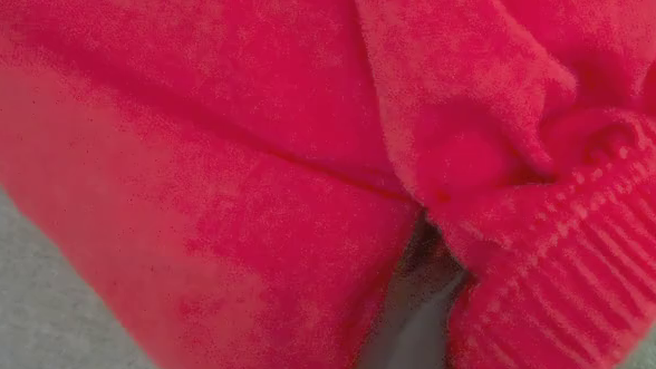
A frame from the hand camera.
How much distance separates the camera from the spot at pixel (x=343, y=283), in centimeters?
10.1 cm
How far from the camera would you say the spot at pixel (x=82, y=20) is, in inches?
4.6 in
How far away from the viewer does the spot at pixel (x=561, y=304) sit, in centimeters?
6.5 cm
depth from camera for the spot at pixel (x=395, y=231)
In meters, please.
0.098 m
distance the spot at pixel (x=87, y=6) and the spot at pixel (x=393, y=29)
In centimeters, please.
6.3 cm
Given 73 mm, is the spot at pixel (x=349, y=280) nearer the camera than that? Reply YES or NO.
NO
